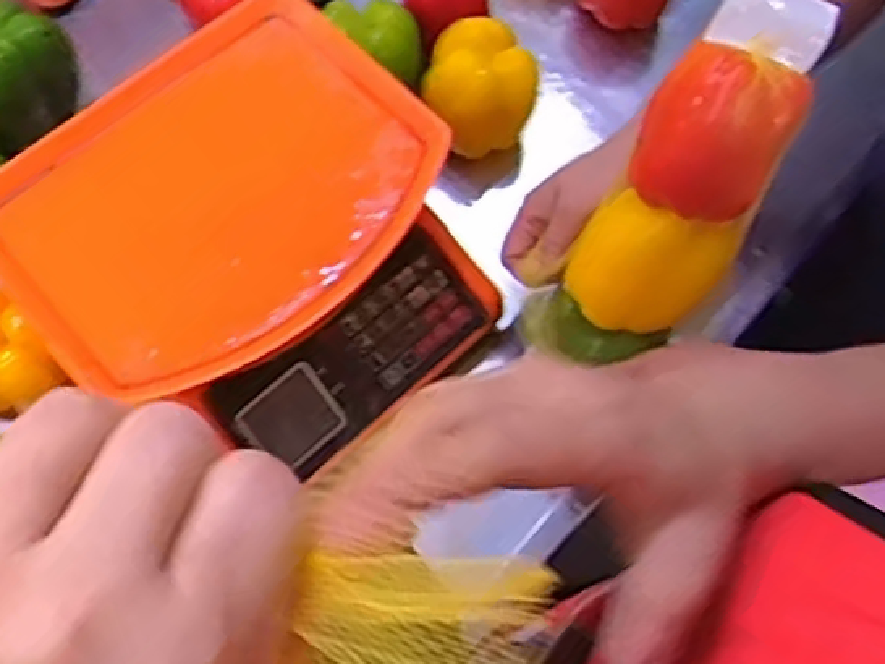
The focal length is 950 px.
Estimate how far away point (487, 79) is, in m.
0.697
